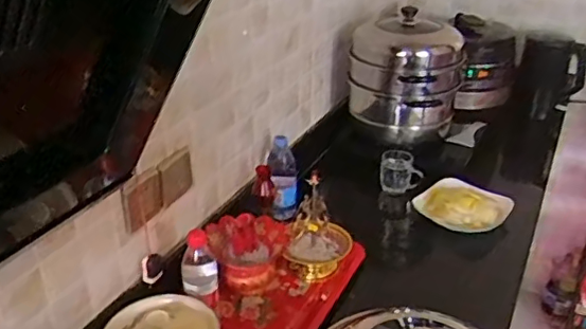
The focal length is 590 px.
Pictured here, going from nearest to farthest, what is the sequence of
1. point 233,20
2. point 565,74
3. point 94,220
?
1. point 94,220
2. point 233,20
3. point 565,74

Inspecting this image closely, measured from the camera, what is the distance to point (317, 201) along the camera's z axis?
120.6 cm

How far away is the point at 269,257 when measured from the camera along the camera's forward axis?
1.190 m

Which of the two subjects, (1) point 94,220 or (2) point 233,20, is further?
(2) point 233,20

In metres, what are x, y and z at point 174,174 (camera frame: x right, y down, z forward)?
(-0.214, 0.017, 1.062)

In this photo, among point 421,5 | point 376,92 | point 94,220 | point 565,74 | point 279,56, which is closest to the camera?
point 94,220

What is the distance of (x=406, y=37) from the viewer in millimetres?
1564

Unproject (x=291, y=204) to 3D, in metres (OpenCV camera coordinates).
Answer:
(-0.003, 0.096, 1.414)

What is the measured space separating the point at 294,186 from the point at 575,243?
1528 millimetres

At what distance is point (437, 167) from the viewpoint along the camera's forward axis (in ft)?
5.819

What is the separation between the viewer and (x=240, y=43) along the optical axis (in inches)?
47.90

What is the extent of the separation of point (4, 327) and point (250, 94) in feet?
2.392

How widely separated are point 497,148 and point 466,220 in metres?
0.704

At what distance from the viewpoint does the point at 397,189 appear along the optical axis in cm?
155.5

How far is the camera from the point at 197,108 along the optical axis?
111.6 cm

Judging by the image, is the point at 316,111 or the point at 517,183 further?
the point at 517,183

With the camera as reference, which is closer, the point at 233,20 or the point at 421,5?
the point at 233,20

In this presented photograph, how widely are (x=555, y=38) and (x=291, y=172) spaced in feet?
3.684

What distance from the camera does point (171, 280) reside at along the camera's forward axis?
1.052m

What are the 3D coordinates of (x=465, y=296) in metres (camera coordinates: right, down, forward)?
(0.522, 0.401, 1.802)

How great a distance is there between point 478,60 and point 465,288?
68.7 cm

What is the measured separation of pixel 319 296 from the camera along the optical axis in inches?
48.04

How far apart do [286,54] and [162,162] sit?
0.544 meters
